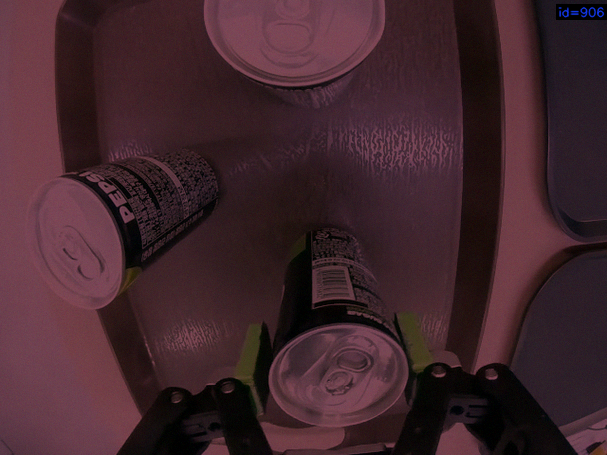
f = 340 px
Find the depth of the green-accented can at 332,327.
4.4 inches
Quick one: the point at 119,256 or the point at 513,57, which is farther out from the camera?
the point at 513,57
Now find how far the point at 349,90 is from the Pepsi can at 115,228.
6.1 inches
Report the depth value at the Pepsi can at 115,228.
4.1 inches
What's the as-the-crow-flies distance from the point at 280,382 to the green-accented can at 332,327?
1.1 inches
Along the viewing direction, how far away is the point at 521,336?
9.8 inches
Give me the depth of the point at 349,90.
7.7 inches
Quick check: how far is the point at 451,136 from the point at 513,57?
3.1 inches
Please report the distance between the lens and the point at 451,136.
7.9 inches
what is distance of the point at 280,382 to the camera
4.5 inches
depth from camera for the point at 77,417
12.7 inches
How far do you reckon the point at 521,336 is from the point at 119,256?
11.9 inches
